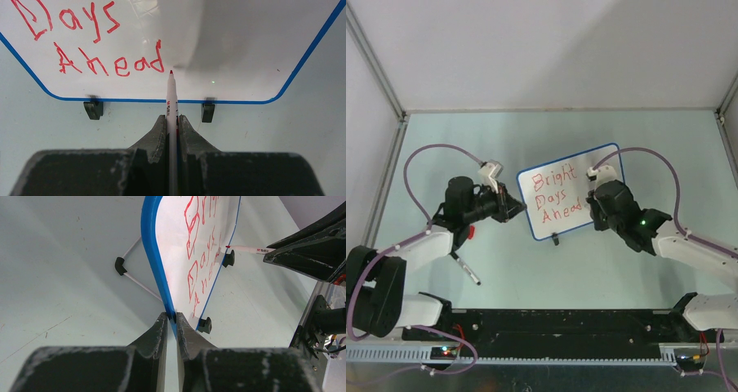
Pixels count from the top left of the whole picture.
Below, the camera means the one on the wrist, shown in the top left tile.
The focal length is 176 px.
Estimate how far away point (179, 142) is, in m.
0.089
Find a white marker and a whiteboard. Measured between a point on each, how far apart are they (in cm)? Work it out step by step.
White marker: pixel (171, 98), depth ≈ 14.5 cm
Whiteboard: pixel (244, 49), depth ≈ 16.2 cm
Offset across the image ≈ 8.1 cm
Depth offset = 16.2 - 14.5 = 1.7 cm
Distance = √(offset across the image² + depth offset²) = √(8.1² + 1.7²) = 8.3 cm
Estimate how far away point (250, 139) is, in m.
0.242
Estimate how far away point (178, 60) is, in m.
0.176
